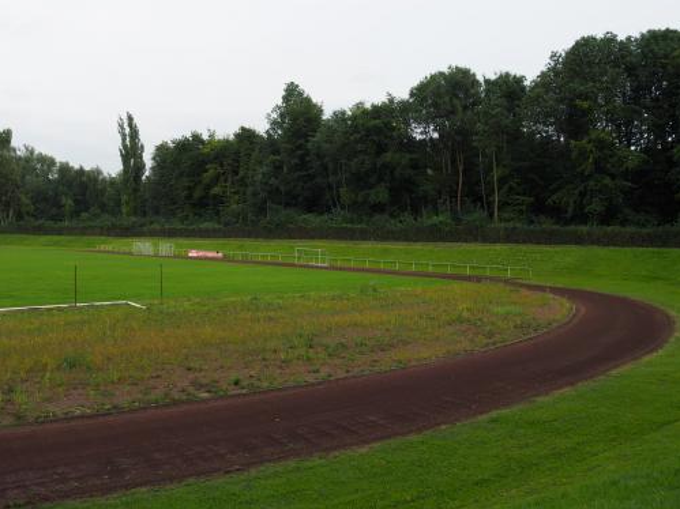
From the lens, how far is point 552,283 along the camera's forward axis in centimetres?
4068

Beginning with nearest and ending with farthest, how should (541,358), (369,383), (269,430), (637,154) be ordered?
(269,430)
(369,383)
(541,358)
(637,154)

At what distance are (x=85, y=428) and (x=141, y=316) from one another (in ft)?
43.2

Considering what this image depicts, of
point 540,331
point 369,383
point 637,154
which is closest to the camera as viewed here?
point 369,383

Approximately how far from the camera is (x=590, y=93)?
231 ft

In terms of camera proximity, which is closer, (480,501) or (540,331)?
(480,501)

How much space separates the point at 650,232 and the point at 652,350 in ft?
113

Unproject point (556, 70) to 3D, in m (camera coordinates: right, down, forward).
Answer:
(24.27, -20.70, 74.14)

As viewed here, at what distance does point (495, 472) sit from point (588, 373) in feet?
24.5

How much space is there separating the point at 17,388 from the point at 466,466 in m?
9.61

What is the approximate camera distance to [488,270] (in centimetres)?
4877

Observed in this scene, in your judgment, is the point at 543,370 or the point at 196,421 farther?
the point at 543,370

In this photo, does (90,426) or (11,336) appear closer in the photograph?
(90,426)

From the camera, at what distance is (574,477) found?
862cm

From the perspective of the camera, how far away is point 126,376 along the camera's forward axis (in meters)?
14.7

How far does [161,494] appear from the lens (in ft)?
27.0

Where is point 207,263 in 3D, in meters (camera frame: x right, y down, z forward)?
(-11.97, 0.81, 59.01)

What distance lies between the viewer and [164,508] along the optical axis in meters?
7.74

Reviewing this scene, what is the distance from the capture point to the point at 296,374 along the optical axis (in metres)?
15.3

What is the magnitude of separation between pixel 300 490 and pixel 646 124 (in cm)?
7334

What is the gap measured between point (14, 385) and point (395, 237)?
184ft

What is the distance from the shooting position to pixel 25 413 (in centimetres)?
1199

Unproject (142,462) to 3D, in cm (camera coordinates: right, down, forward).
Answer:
(-289, 304, 952)
